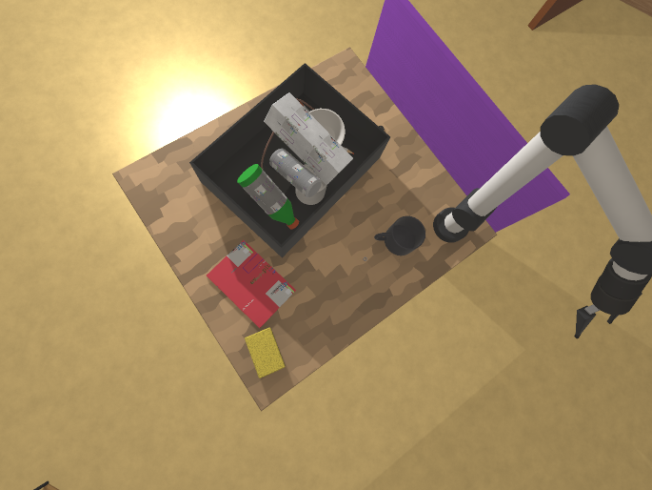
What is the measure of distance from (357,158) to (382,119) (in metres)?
0.151

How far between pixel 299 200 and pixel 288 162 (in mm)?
149

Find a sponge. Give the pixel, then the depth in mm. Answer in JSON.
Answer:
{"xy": [265, 353], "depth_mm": 896}

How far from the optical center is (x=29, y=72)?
1851 millimetres

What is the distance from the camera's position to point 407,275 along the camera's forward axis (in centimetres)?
101.1

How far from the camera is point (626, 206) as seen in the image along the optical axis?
0.598 meters

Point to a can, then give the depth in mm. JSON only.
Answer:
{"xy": [295, 173], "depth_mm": 887}

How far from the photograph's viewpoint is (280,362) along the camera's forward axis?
89.5 centimetres

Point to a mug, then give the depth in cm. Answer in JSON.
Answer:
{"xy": [404, 234], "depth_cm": 103.1}

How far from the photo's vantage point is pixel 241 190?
3.329 ft

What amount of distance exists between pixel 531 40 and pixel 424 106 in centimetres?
154.9

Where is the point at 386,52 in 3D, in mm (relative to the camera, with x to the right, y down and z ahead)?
(192, -613, 1204)

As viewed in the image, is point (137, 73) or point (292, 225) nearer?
point (292, 225)

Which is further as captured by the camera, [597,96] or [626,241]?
[626,241]

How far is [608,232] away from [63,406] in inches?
104.95

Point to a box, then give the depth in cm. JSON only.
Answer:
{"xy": [306, 138], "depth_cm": 87.3}

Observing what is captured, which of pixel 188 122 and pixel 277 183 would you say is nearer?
pixel 277 183

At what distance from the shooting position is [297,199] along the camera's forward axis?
3.361ft

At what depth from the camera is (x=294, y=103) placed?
2.917ft

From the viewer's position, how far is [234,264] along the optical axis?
96.2cm

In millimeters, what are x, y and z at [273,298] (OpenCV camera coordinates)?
(-133, 135, 953)
